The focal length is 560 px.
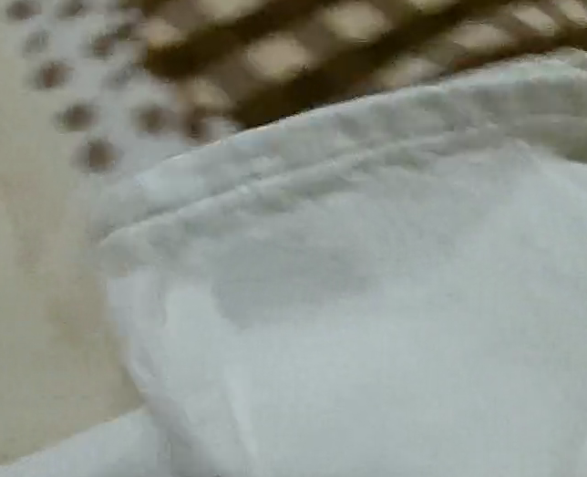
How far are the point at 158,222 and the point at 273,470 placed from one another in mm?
49

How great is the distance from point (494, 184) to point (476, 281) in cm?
2.2

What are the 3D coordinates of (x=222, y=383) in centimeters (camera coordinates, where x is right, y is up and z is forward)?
(-1.3, -2.5, 9.7)

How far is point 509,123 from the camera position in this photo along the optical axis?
11.6 cm

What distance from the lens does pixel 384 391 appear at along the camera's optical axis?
0.097 meters

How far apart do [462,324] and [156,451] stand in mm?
61

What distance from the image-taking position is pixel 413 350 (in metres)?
0.100

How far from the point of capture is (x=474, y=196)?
111mm

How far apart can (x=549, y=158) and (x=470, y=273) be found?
35mm

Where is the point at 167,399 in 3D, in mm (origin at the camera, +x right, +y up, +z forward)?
(-22, -27, 94)

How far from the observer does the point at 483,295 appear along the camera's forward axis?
0.106 meters

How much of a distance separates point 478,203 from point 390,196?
19 mm

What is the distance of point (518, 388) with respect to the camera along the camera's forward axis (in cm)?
9.8

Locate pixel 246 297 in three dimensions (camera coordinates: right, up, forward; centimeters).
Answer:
(-0.9, -1.1, 10.3)

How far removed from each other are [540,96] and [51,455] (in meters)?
0.124

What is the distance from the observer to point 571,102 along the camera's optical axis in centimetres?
11.6

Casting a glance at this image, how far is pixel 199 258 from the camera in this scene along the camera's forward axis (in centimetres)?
10.4

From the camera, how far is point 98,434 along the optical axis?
9.1 cm
